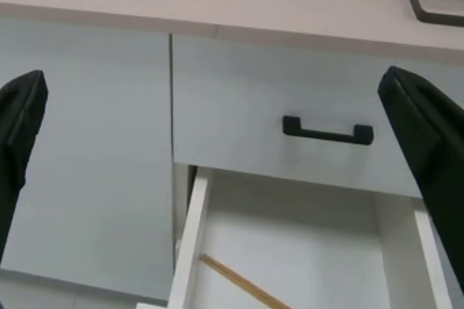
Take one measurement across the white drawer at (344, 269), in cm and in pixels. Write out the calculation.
Actual size ≈ 32.6 cm
Endpoints: (181, 247), (445, 284)
Apparent size = √((445 - 181)² + (284 - 247)²) = 267 px
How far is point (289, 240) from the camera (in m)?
0.72
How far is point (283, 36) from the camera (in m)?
0.44
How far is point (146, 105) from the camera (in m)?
0.55
